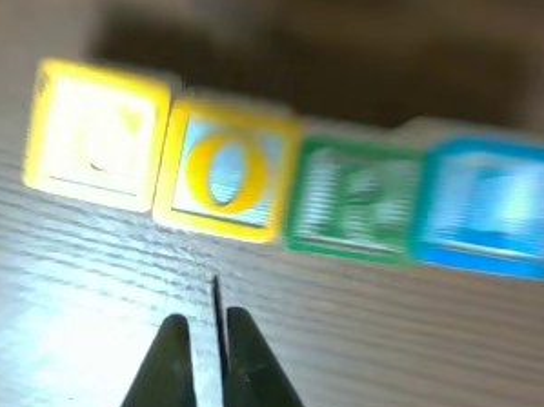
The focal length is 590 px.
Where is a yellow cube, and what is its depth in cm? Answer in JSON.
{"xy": [99, 106], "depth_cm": 13.3}
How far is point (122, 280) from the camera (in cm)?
17.1
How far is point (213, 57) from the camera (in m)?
0.16
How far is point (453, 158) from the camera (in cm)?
12.9
